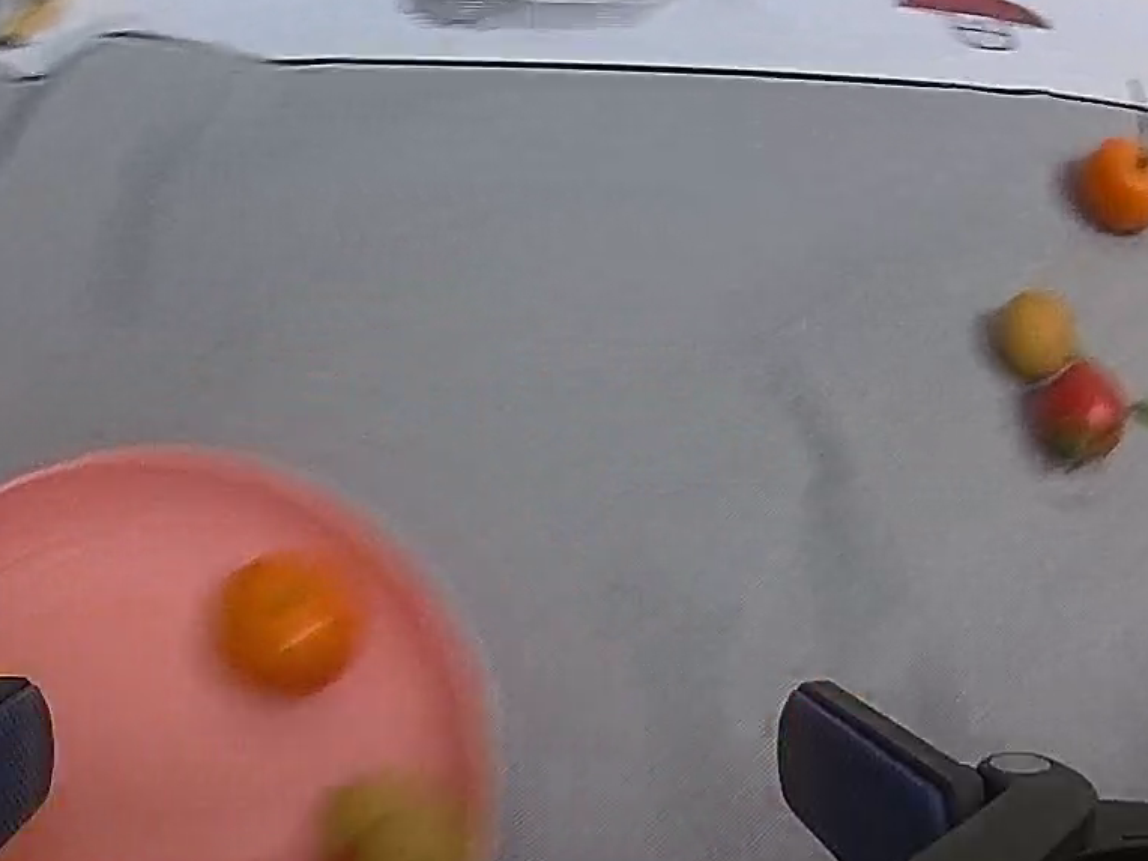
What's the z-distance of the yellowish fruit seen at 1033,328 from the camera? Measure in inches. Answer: Roughly 13.6 inches from the viewpoint.
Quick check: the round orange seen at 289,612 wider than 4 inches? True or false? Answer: False
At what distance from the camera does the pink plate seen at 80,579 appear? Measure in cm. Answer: Estimated at 32.2 centimeters.
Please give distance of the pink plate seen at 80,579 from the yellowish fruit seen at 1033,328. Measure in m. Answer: About 0.325 meters apart.
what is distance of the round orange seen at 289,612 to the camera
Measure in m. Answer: Its depth is about 0.293 meters.
